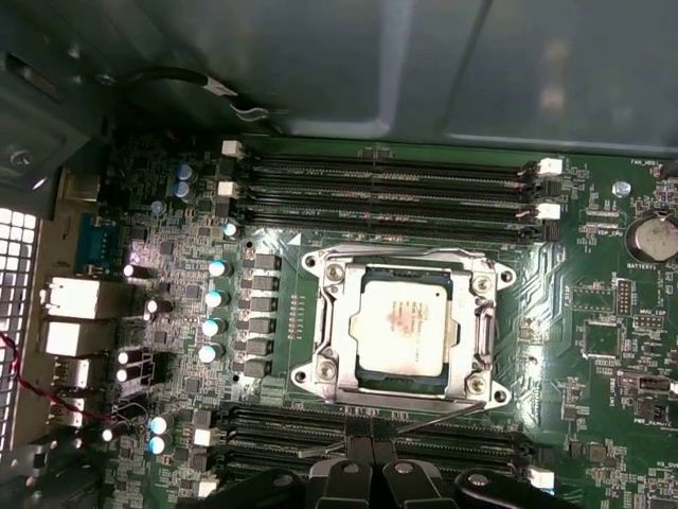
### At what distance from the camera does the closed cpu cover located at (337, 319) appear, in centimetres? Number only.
19.9

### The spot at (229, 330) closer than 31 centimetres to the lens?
Yep.

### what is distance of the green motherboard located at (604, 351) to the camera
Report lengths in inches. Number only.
7.6

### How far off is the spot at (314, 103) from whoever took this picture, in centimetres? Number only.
18.8

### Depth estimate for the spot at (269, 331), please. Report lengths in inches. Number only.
7.9

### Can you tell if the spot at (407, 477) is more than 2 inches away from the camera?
Yep.

